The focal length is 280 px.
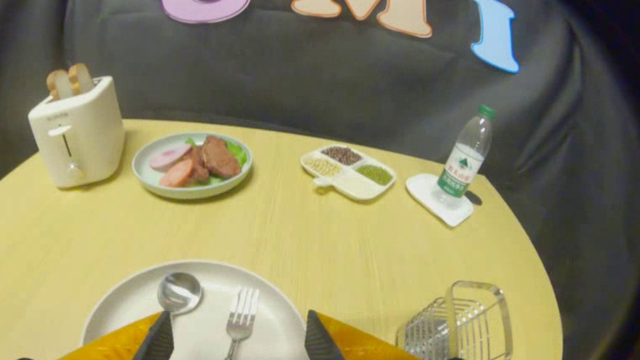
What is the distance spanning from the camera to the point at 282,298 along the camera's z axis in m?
0.255

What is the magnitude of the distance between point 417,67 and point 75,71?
2.466 ft

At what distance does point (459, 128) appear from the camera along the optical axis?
2.314ft

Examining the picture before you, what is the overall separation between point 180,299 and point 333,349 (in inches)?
8.32

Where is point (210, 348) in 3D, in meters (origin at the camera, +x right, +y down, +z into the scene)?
(-0.096, 0.186, 0.203)

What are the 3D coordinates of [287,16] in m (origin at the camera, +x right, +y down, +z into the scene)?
(-0.044, -0.467, 0.569)

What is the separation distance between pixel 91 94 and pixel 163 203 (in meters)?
0.257

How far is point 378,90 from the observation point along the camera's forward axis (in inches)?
26.84

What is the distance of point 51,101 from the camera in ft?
0.988

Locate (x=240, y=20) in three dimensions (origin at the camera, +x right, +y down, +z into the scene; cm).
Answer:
(-16.1, -47.1, 57.0)

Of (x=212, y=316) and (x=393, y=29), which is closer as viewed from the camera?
(x=212, y=316)

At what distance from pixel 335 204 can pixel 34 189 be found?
1.980 feet

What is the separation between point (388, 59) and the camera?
0.630m

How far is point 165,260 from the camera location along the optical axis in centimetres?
28.8

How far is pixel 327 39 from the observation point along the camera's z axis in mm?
608

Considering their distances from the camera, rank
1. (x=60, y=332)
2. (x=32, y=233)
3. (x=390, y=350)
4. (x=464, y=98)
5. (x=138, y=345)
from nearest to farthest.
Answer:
(x=138, y=345), (x=390, y=350), (x=60, y=332), (x=32, y=233), (x=464, y=98)

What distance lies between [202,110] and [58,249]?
58.2 cm

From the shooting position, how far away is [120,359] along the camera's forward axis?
0.200 feet

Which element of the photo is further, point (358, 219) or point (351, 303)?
point (358, 219)

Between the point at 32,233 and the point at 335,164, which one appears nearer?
the point at 32,233

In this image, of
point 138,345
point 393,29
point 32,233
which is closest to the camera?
point 138,345

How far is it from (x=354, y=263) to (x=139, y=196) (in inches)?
13.90

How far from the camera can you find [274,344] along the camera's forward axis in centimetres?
22.2
